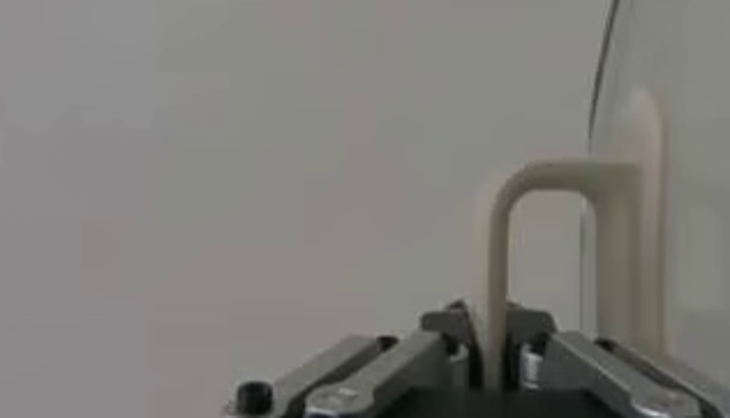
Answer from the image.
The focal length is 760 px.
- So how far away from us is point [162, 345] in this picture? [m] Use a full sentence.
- Point [162, 345] is at a depth of 0.665 m.
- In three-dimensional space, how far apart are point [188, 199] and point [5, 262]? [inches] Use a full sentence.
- As the crow flies, point [188, 199] to point [5, 262] is 6.7 in.
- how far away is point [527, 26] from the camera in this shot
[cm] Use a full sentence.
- The range from the camera to point [527, 26] is 52.6 cm.
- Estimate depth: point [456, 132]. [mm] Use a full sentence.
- The distance from the camera to point [456, 132] is 559 mm.
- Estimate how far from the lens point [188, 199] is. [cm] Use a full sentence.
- Measured from the camera, point [188, 199] is 62.8 cm away.
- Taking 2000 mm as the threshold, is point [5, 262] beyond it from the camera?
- no
